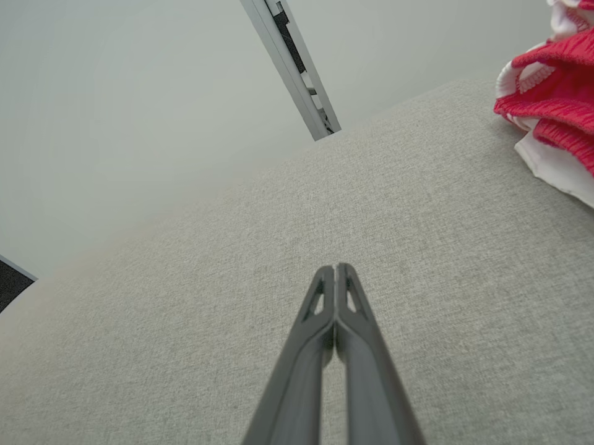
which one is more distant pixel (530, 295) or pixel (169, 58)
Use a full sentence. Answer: Of pixel (530, 295) and pixel (169, 58), the one farther from the camera is pixel (169, 58).
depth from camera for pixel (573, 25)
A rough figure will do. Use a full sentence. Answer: The range from the camera to pixel (573, 25) is 6in.
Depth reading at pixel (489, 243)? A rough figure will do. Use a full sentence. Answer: Measured from the camera, pixel (489, 243) is 6in away.
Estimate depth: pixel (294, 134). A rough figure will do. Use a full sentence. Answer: The camera is separated from pixel (294, 134) by 28in.
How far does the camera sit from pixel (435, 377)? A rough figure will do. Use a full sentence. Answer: From the viewpoint of this photo, pixel (435, 377) is 5in away.
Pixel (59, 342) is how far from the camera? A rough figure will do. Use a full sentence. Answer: The camera is separated from pixel (59, 342) by 12in.
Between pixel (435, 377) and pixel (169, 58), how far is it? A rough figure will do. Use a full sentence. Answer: The straight-line distance between pixel (169, 58) and pixel (435, 377) is 27in.
